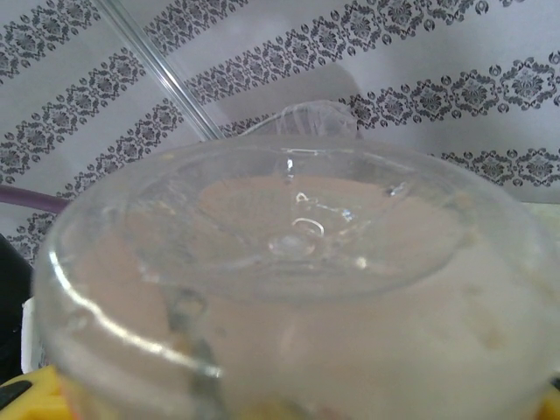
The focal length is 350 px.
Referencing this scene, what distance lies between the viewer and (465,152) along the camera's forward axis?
0.535 metres

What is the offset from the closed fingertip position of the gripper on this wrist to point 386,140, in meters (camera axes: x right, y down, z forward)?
(0.187, -0.165, 0.516)

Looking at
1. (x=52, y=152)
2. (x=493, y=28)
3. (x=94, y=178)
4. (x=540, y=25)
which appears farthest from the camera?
(x=94, y=178)

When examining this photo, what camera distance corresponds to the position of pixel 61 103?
2.285 ft

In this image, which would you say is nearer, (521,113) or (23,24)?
(521,113)

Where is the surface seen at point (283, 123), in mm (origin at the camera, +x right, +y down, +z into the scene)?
(5, -150, 576)

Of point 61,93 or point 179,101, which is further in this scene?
point 179,101

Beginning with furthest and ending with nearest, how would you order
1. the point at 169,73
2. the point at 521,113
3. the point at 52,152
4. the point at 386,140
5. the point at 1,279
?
1. the point at 169,73
2. the point at 52,152
3. the point at 386,140
4. the point at 521,113
5. the point at 1,279

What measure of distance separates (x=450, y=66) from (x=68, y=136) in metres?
0.714

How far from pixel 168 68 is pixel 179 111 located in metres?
0.102

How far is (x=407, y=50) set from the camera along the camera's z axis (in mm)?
465

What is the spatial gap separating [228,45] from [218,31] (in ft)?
0.094

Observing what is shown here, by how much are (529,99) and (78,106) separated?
796 mm

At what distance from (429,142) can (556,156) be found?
0.553 feet

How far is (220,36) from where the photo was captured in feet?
2.115

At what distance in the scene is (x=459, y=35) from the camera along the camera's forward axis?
414mm

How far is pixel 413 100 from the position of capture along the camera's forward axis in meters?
0.518

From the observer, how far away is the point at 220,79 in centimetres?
74.3

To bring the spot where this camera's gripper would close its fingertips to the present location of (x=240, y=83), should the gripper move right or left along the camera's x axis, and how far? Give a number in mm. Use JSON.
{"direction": "left", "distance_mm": 84}

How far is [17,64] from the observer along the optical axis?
0.644 m

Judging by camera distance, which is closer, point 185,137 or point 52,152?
point 52,152

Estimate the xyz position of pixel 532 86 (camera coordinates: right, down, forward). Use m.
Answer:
(0.304, -0.154, 0.411)

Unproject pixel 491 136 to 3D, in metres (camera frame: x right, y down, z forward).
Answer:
(0.303, -0.111, 0.489)

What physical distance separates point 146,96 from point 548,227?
82.1 centimetres

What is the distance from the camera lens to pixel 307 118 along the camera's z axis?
0.533m

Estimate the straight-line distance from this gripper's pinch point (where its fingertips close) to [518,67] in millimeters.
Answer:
469
